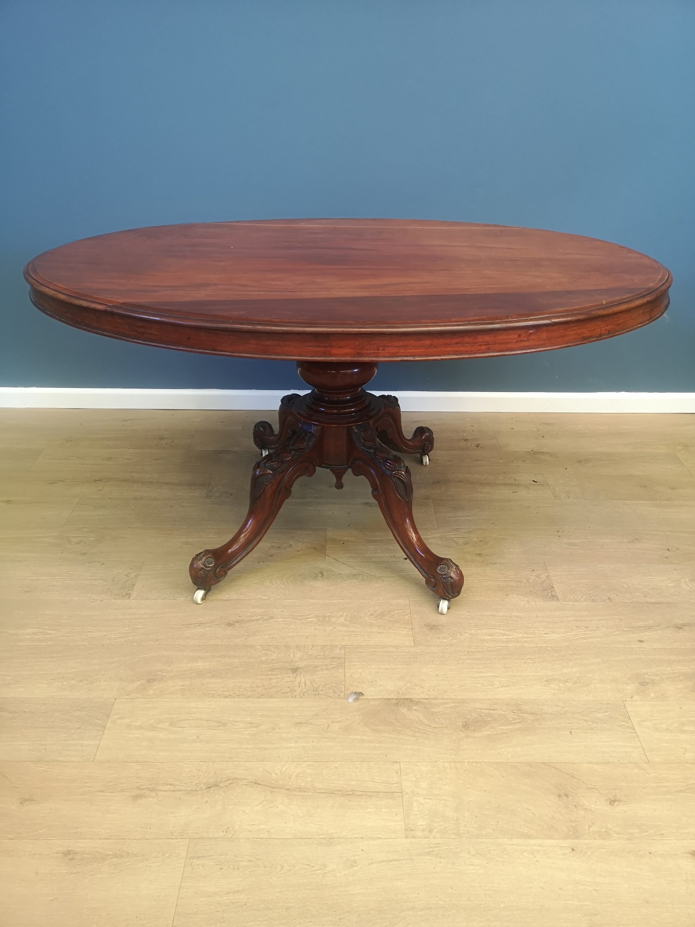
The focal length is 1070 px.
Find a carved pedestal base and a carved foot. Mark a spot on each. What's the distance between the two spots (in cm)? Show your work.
Carved pedestal base: at (337, 450), depth ≈ 273.3 cm
Carved foot: at (401, 509), depth ≈ 265.3 cm
Difference in the image plane ≈ 21.7 cm
Depth difference = 273.3 − 265.3 = 8.0 cm
Total distance = √(difference in the image plane² + depth difference²) = √(21.7² + 8.0²) = 23.1 cm
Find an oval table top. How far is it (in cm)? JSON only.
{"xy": [348, 288], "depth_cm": 224.6}
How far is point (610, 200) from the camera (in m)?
3.388
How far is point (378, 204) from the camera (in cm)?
339.5
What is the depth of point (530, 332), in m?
2.076
